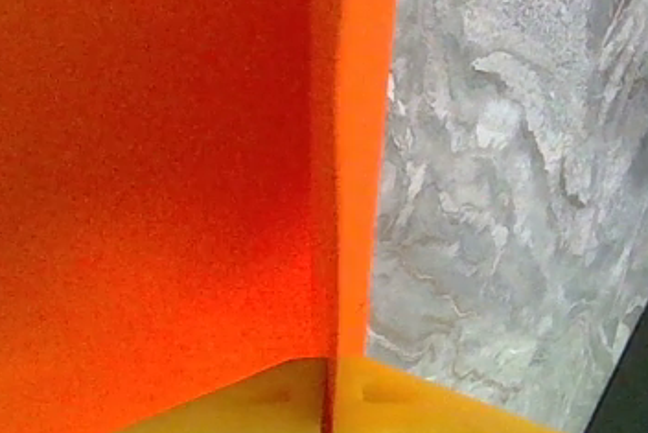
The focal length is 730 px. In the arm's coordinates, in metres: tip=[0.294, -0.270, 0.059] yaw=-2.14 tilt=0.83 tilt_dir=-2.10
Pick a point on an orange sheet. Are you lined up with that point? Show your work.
Orange sheet: pixel (129, 52)
Spot straight below the gripper: (144, 273)
Error right in the picture ≈ 0.002 m
Error up in the picture ≈ 0.038 m
Picture right, in the arm's axes = (cos(yaw), sin(yaw)) = (cos(-2.14), sin(-2.14)) = (-0.539, -0.842)
Picture up, in the arm's axes = (-sin(yaw), cos(yaw)) = (0.842, -0.539)
Move = error right · picture right + error up · picture up = 0.002 · (-0.539, -0.842) + 0.038 · (0.842, -0.539) = (0.031, -0.022) m
Goal = tip + move = (0.294, -0.270) + (0.031, -0.022) = (0.325, -0.292) m
Distance to move = √(0.031² + (-0.022)²) = 0.038 m
Lined up (within 0.02 m)? 0.038 ≥ 0.02, so no
